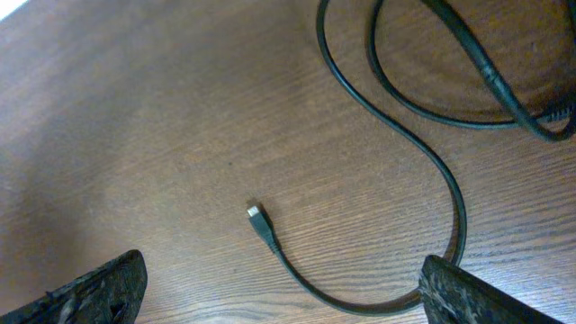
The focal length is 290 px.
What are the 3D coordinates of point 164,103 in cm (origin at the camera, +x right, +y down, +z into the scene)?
(-12.1, -5.8, 29.2)

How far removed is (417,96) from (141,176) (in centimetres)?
27.0

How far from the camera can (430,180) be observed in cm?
22.2

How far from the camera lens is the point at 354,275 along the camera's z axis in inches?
9.41

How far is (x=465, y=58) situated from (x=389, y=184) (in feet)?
0.35

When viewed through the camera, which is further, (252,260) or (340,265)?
(252,260)

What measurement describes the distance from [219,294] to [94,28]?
313mm

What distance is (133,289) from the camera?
8.7 centimetres

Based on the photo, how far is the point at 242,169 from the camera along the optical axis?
0.27 meters

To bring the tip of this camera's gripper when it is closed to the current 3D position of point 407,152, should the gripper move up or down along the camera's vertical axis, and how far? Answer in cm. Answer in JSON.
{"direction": "up", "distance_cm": 4.2}

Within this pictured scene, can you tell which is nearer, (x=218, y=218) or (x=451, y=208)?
(x=451, y=208)

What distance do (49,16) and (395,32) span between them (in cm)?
38.4

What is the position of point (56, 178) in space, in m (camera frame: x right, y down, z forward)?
(-0.267, 0.020, 0.336)

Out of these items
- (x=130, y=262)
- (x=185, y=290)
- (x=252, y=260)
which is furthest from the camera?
(x=185, y=290)

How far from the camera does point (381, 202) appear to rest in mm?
233

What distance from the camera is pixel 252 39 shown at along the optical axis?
26.4 centimetres

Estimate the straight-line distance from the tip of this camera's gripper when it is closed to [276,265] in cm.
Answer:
17.4

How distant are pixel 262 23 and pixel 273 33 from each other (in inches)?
0.57

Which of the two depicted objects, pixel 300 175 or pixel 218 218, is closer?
pixel 300 175

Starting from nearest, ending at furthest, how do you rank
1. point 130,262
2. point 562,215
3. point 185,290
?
point 130,262
point 562,215
point 185,290

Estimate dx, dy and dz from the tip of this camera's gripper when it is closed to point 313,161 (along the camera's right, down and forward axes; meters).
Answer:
(0.024, -0.035, 0.153)

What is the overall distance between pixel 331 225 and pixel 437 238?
0.08 metres

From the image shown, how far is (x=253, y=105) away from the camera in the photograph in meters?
0.26

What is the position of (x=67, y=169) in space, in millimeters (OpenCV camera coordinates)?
(-249, 10, 331)

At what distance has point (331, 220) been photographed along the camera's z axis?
24.4 centimetres

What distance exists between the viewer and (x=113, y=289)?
77 millimetres

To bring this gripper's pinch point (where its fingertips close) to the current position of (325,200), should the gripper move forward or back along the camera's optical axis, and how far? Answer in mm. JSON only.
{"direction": "forward", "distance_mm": 151}
